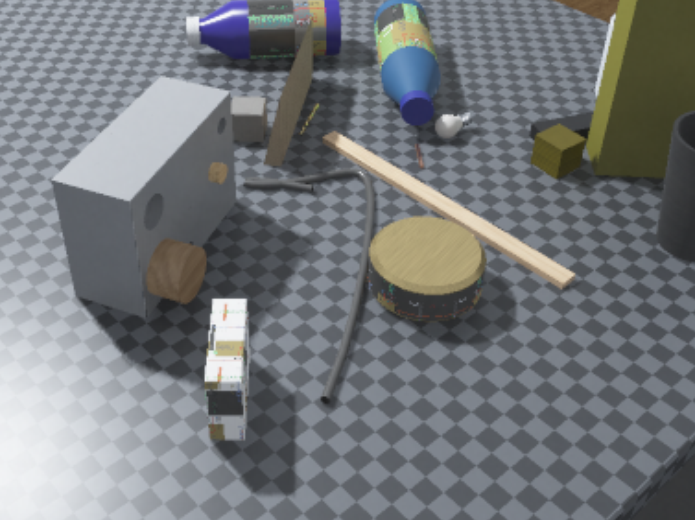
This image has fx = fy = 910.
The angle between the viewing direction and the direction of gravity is 48°.
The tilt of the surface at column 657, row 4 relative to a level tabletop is 90°.
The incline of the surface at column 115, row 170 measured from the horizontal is 0°.
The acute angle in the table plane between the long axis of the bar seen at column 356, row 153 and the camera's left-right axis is 46°.
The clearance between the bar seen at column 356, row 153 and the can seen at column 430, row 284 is 3 cm.
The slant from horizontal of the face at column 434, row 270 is 0°.
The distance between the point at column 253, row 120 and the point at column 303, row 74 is 8 cm.
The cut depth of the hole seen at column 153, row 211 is 1 cm.
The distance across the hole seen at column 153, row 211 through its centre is 3 cm.
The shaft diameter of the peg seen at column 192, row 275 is 4 cm.
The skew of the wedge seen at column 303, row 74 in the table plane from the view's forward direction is 7°.
